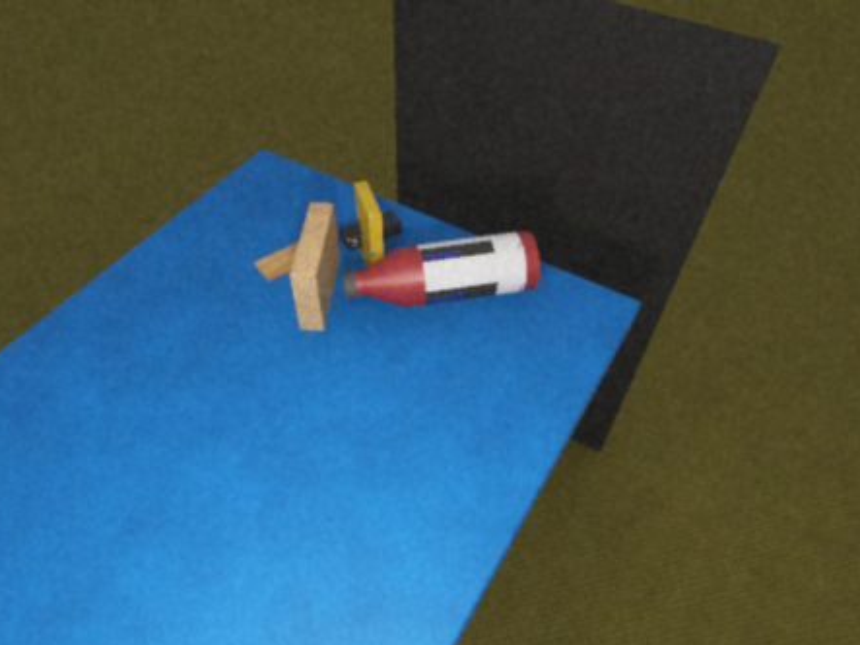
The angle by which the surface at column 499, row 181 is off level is 90 degrees.
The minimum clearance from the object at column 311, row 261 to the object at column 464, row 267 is 1.4 cm.
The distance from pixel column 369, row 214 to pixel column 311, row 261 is 8.0 cm.
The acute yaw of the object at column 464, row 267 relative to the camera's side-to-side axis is 12 degrees.
